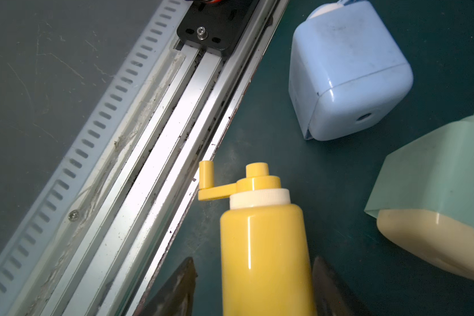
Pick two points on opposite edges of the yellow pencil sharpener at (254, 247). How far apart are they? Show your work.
True size ≈ 4.3 cm
Opposite edges: (221, 253), (306, 240)
Size in pixels = √((306 − 221)² + (253 − 240)²) = 86 px
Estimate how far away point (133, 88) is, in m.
0.216
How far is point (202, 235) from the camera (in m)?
0.174
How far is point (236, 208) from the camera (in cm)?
10.1
